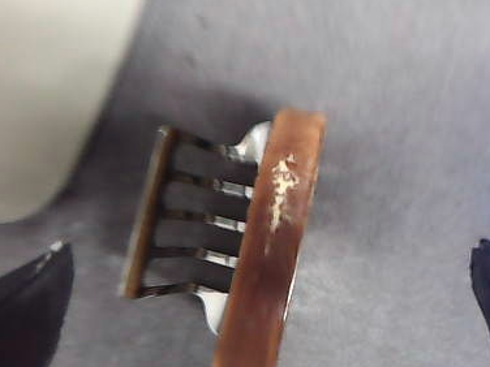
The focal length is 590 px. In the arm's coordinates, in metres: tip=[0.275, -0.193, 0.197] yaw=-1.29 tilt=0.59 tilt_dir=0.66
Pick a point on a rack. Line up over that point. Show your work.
Rack: at (181, 214)
Where the gripper would land: (363, 257)
Gap right in the picture ≈ -0.088 m
Gap up in the picture ≈ 0.022 m
Picture right, in the arm's axes = (cos(yaw), sin(yaw)) = (cos(-1.29), sin(-1.29)) = (0.277, -0.961)
Picture up, in the arm's axes = (-sin(yaw), cos(yaw)) = (0.961, 0.277)
Move = gap right × picture right + gap up × picture up = -0.088 × (0.277, -0.961) + 0.022 × (0.961, 0.277) = (-0.003, 0.091) m
Target = tip + move = (0.275, -0.193) + (-0.003, 0.091) = (0.272, -0.102) m
Length of the move = √((-0.003)² + 0.091²) = 0.091 m
Lined up to begin with (within 0.02 m)? 0.091 ≥ 0.02, so no
